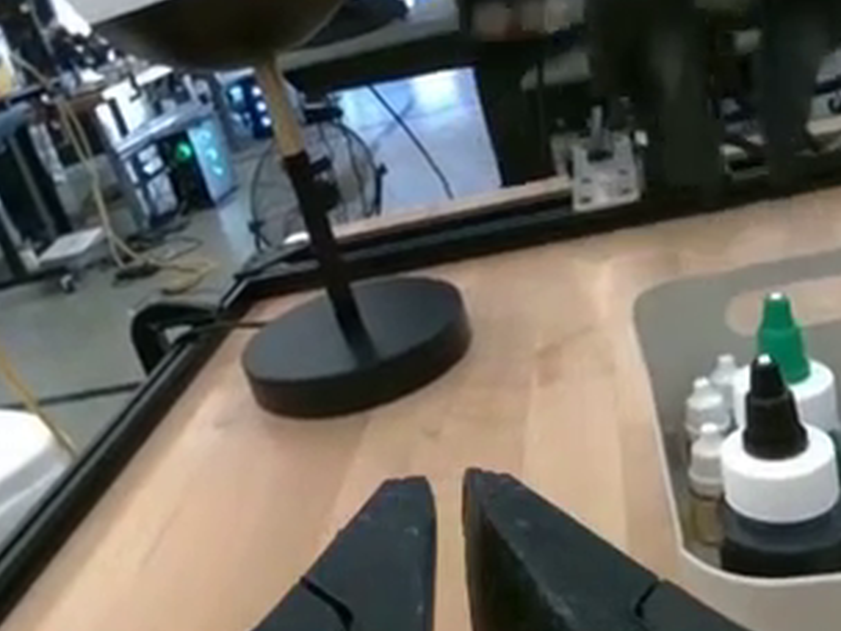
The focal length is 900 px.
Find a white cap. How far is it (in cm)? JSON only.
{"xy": [775, 491], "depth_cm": 22.3}
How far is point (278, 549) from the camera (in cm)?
44.2
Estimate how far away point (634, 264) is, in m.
0.629
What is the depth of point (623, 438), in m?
0.443
